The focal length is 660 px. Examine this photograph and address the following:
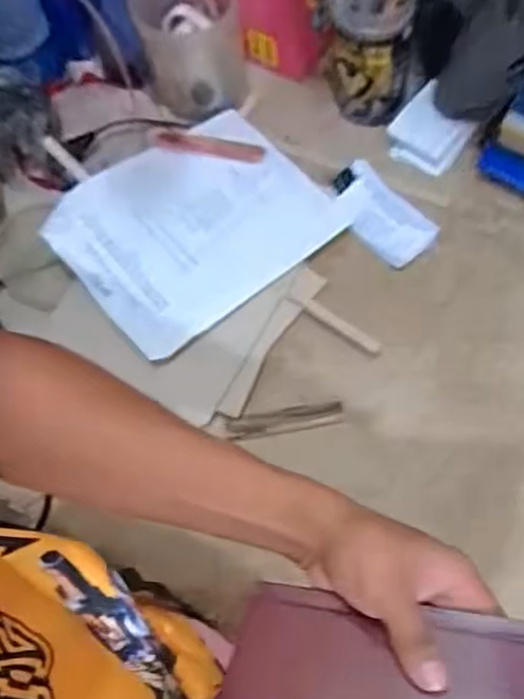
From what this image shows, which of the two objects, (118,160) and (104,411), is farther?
(118,160)

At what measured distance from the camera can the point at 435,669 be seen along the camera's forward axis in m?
0.306

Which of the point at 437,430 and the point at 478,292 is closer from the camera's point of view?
the point at 437,430

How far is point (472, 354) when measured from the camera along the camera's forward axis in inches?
28.78

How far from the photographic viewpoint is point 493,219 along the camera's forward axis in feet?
2.669

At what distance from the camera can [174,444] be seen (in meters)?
0.396

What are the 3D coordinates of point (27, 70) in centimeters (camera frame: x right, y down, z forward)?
(-25.2, -29.1, 91.0)

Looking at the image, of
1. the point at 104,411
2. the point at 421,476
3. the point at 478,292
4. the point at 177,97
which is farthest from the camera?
the point at 177,97

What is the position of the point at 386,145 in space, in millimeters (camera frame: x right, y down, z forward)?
(156, -228, 864)

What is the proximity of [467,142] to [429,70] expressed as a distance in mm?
88

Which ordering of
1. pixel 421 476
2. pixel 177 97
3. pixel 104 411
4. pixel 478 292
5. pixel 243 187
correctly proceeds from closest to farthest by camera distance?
pixel 104 411, pixel 421 476, pixel 478 292, pixel 243 187, pixel 177 97

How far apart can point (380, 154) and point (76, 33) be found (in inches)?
15.61

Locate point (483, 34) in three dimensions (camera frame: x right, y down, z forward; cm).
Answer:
(25.2, -33.3, 82.1)

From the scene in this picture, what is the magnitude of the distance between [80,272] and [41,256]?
74mm

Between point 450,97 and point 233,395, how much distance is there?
44.3cm

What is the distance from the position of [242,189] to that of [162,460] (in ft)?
1.711

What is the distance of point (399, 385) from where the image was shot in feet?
2.380

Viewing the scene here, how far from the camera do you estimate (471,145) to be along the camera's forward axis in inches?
33.95

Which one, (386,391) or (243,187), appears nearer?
(386,391)

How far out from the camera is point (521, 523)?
2.066 ft

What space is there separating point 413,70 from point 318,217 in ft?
0.679

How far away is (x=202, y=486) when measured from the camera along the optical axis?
0.384 meters

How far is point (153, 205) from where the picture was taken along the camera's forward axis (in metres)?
0.837
